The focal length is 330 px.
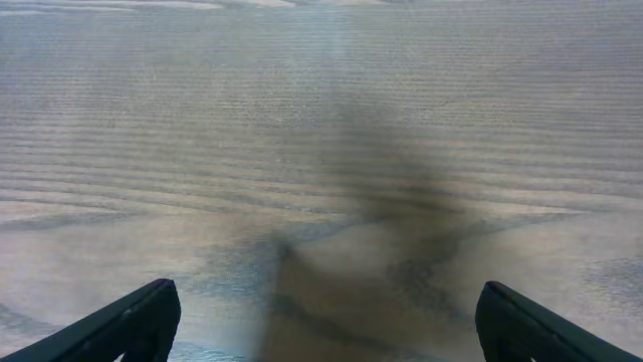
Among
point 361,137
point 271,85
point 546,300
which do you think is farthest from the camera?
point 271,85

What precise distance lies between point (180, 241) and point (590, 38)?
312 millimetres

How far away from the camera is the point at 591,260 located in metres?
0.17

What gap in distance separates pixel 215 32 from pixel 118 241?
6.75 inches

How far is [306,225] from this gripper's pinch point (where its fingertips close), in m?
0.09

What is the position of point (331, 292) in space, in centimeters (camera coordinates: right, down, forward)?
(0.4, 5.7, 17.0)

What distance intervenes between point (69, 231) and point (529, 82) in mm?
309

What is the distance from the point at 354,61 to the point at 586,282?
192 mm

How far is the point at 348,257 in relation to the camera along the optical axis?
177 millimetres

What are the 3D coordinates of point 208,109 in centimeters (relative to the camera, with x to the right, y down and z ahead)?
(-8.0, -5.0, 22.5)

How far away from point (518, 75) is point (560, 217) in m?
0.10

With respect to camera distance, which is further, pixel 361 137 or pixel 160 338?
pixel 361 137

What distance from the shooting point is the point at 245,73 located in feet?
0.78

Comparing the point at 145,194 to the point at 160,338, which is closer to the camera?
the point at 160,338

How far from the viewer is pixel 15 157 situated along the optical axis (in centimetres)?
21.7

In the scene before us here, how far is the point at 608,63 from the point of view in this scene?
224mm

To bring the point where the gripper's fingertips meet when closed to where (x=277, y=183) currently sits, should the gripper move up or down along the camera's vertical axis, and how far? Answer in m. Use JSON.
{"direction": "up", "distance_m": 0.033}

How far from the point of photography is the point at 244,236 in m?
0.18

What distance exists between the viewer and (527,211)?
18.3cm

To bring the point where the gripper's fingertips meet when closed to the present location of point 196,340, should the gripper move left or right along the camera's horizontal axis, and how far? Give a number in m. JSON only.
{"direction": "left", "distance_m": 0.064}

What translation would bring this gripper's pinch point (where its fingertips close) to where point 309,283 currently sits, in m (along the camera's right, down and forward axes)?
(-0.007, 0.020, 0.077)

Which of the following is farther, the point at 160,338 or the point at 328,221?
the point at 328,221

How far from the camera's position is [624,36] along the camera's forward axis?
23.4 centimetres

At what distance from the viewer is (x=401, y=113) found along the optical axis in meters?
0.22

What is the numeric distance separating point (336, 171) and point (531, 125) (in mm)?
129

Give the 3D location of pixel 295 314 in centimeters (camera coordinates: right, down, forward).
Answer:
(-1.5, 6.8, 16.7)

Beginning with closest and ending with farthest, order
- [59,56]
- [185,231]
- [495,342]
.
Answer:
1. [495,342]
2. [185,231]
3. [59,56]
